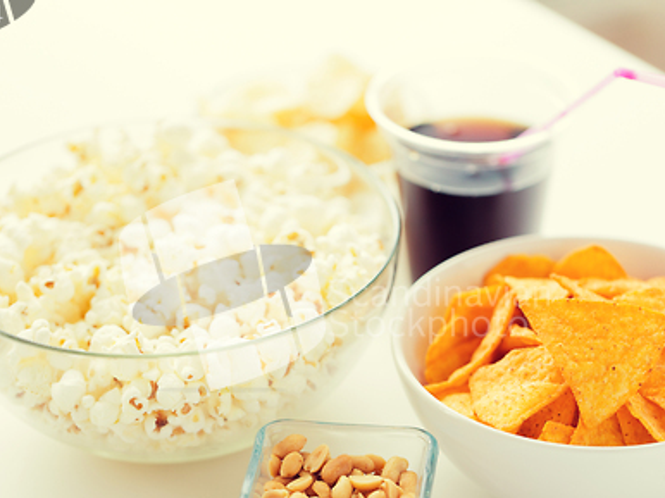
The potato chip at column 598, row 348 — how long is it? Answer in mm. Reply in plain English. About 63 millimeters, I think.
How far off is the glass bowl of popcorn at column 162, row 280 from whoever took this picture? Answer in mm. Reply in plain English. Around 597 millimeters.
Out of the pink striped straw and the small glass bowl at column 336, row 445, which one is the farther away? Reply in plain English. My answer is the pink striped straw.
